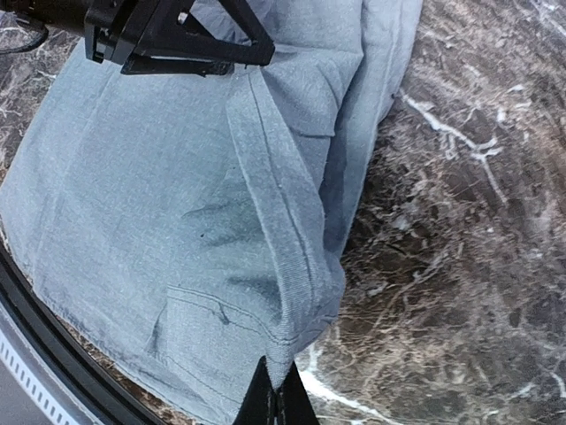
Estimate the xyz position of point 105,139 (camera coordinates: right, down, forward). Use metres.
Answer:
(-0.148, -0.064, 0.232)

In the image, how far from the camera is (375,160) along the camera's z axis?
209 mm

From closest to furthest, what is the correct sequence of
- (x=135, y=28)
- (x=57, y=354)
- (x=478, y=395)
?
(x=135, y=28) < (x=478, y=395) < (x=57, y=354)

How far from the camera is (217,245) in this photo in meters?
0.197

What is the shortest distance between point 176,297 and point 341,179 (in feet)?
0.453

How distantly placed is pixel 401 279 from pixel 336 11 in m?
0.207

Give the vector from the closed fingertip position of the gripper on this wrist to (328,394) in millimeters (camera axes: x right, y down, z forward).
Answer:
(39, 82, 101)

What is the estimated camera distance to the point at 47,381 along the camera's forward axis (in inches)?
8.52

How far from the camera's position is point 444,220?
0.199 m

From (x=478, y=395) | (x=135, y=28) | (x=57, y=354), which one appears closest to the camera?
(x=135, y=28)

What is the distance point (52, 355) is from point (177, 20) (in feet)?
1.006

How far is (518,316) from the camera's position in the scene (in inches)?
7.20

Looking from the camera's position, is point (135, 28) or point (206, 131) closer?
point (135, 28)

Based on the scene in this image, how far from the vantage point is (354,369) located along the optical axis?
195 mm

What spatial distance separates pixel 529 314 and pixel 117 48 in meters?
0.342

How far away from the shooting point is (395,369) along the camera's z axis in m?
0.192

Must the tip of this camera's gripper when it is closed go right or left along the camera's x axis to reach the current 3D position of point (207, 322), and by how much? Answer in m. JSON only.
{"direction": "left", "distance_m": 0.042}

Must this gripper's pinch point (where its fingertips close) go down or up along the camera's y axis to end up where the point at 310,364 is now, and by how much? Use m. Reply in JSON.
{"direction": "down", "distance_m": 0.057}

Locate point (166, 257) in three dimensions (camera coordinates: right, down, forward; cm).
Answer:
(-8.0, 3.3, 21.3)

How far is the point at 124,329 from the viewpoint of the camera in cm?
21.0

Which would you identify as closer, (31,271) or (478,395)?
(478,395)

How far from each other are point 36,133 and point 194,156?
0.199 meters

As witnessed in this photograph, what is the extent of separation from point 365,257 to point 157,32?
0.184 meters

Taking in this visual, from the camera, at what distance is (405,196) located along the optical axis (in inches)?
8.02

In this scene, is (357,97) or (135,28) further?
(357,97)

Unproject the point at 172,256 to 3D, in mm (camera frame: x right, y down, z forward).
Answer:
(-75, 32, 212)

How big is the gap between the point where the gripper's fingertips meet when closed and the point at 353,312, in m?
0.120
